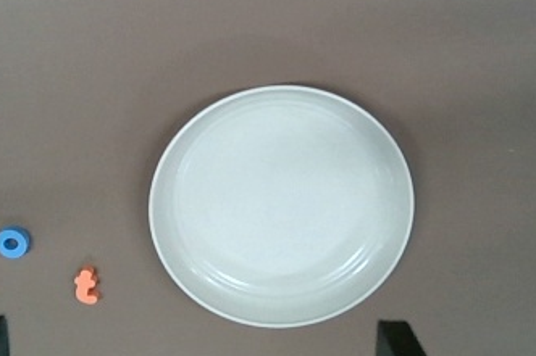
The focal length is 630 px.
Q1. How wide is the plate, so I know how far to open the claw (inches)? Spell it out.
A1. eight inches

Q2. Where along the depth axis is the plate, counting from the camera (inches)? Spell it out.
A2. nineteen inches

